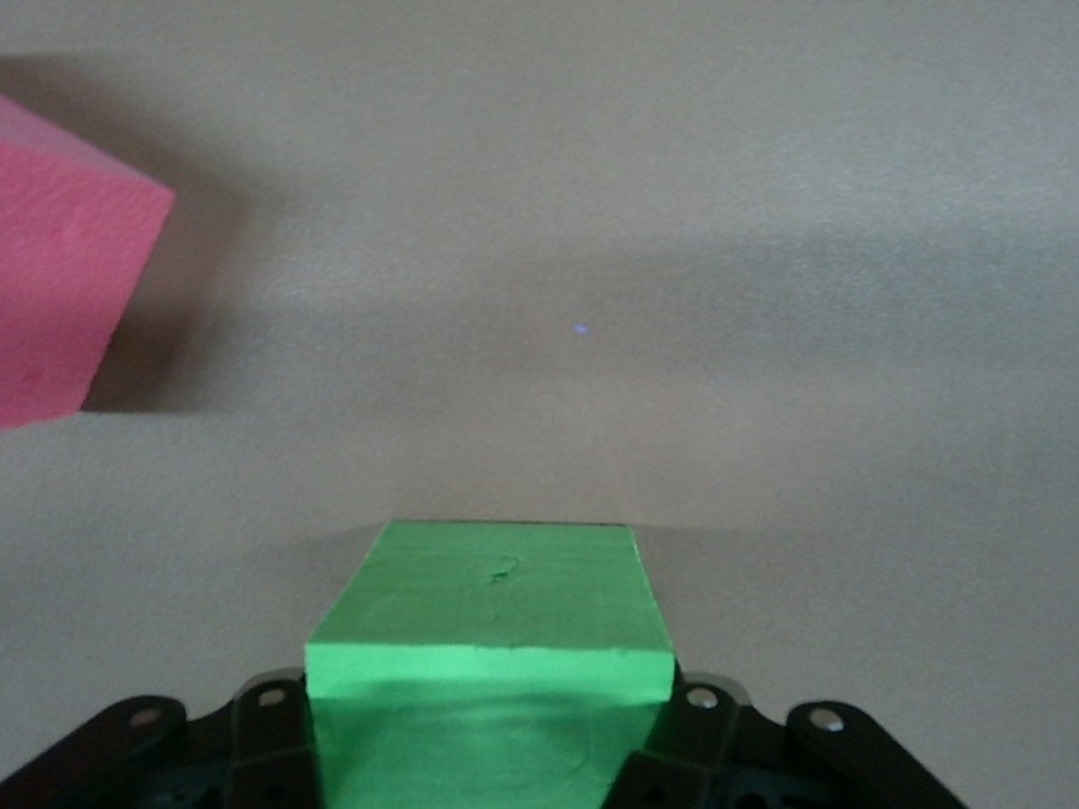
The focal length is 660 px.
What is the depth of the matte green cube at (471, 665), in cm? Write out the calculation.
Real size ≈ 6.0 cm
Edges: (307, 665), (673, 665)
Size in the image = 673 − 307 = 366 px
Depth = focal length × real size / size in the image = 660 × 6.0 / 366 = 10.8 cm
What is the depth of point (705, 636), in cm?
16.8
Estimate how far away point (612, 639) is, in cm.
11.0
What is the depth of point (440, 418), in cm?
15.7
